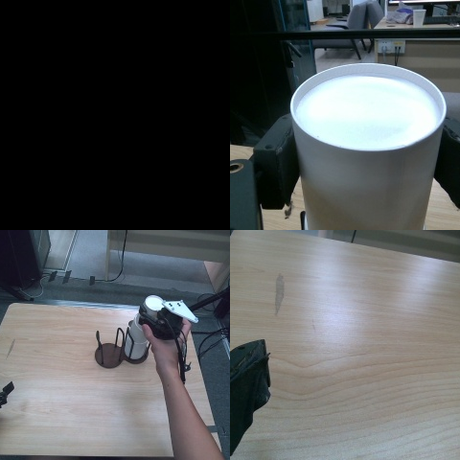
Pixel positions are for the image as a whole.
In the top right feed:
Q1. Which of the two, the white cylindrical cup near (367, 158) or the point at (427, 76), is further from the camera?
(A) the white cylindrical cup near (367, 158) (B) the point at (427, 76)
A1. B

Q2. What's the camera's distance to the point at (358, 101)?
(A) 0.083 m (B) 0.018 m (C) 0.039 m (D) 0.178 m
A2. A

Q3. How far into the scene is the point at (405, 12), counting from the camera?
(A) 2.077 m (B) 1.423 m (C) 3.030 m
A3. B

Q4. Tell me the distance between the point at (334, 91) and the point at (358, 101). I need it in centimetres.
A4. 1.2 cm.

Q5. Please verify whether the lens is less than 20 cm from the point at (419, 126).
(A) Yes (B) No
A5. A

